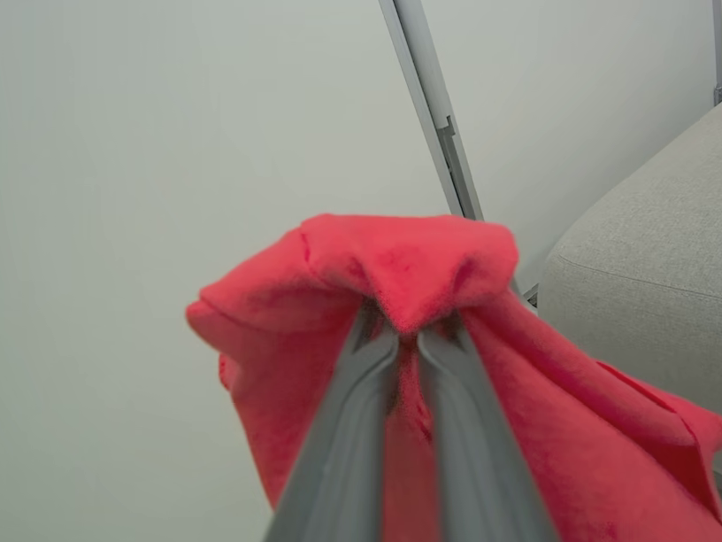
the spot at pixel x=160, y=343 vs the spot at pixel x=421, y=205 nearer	spot at pixel x=160, y=343
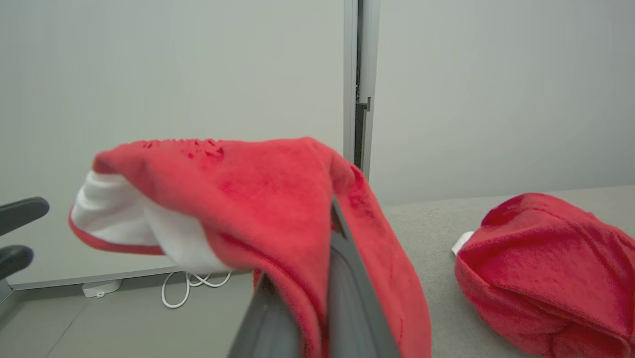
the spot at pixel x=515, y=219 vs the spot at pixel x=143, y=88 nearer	spot at pixel x=515, y=219
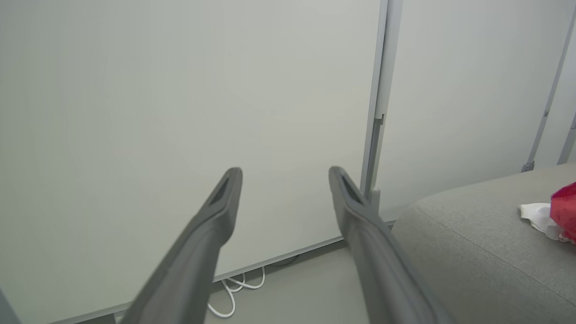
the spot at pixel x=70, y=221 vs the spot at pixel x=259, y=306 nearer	spot at pixel x=70, y=221
